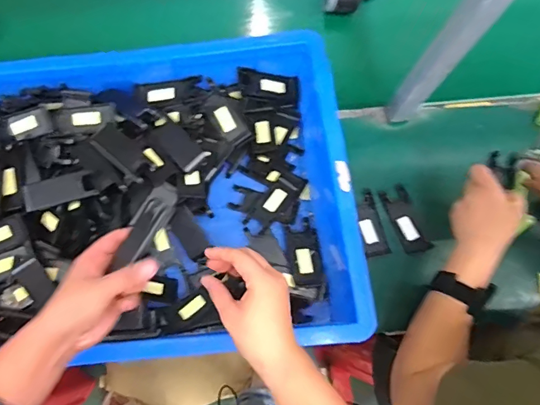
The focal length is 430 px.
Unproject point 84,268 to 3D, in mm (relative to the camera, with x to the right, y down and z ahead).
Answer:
(-188, 67, 411)

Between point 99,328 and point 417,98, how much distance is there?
1.731ft

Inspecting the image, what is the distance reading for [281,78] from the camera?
674mm

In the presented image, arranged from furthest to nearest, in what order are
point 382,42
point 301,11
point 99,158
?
point 301,11 → point 382,42 → point 99,158

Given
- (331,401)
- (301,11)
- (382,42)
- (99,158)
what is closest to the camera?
(331,401)

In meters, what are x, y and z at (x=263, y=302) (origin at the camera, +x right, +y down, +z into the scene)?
(-0.008, 0.090, 0.384)

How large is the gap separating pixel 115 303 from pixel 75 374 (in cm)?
96.2

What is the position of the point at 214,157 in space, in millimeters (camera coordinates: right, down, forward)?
(-86, -65, 633)

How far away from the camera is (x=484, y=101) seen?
2.573ft

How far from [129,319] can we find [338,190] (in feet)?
1.06

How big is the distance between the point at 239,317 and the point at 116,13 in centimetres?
82.7

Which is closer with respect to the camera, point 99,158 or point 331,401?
point 331,401

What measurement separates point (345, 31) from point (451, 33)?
32.4 centimetres

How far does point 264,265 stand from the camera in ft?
1.32

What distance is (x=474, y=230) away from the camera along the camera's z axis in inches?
22.94

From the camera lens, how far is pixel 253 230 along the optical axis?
25.37 inches

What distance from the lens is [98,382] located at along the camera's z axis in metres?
1.25

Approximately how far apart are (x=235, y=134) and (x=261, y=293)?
1.041 ft

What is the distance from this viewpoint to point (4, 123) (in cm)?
56.0

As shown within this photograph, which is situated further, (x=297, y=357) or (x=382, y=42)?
(x=382, y=42)

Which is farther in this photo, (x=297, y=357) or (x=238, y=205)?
(x=238, y=205)

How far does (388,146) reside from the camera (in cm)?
71.8

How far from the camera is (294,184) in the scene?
671mm
